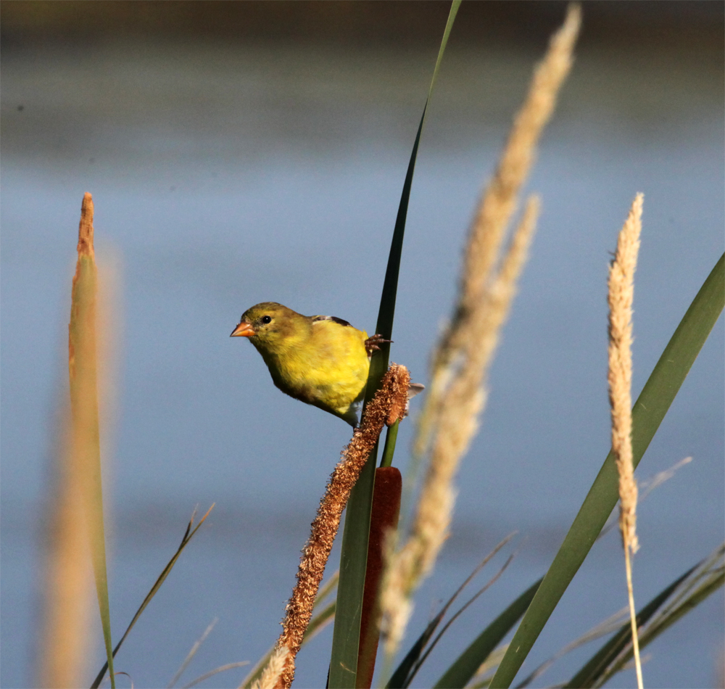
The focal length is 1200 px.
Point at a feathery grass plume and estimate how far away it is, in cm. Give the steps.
Pixel: (473, 334)
Endpoints: (386, 649), (569, 9)
Apparent size = sqrt((569 - 386)^2 + (649 - 9)^2) = 666 px
Physical size ≈ 24.0 cm
Distance = focal length * physical size / apparent size = 1200 * 24.0 / 666 = 43.2 cm
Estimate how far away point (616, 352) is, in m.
0.48
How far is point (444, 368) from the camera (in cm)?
43.9
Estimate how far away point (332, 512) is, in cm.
56.8
